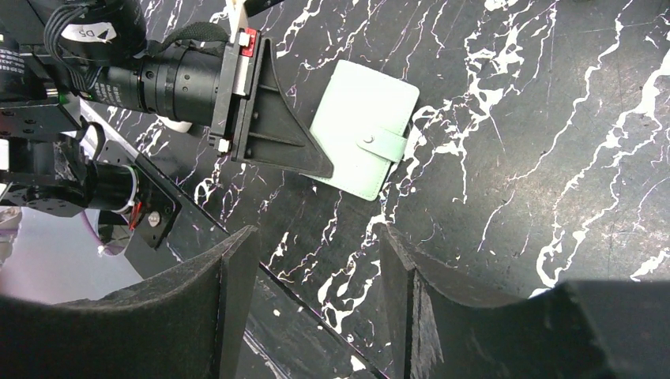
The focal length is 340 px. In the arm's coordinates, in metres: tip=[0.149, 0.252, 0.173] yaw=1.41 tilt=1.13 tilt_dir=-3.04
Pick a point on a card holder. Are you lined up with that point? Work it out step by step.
Card holder: pixel (368, 102)
Going straight down, the gripper lands at: (416, 245)
Gap right in the picture ≈ -0.027 m
Gap up in the picture ≈ 0.122 m
Picture right, in the arm's axes = (cos(yaw), sin(yaw)) = (cos(1.41), sin(1.41)) = (0.160, 0.987)
Picture up, in the arm's axes = (-sin(yaw), cos(yaw)) = (-0.987, 0.160)
Move = gap right * picture right + gap up * picture up = -0.027 * (0.160, 0.987) + 0.122 * (-0.987, 0.160) = (-0.125, -0.007) m
Goal = tip + move = (0.149, 0.252) + (-0.125, -0.007) = (0.024, 0.245) m
Length of the move = sqrt((-0.125)^2 + (-0.007)^2) = 0.125 m
Lined up (within 0.02 m)? 0.125 >= 0.02, so no
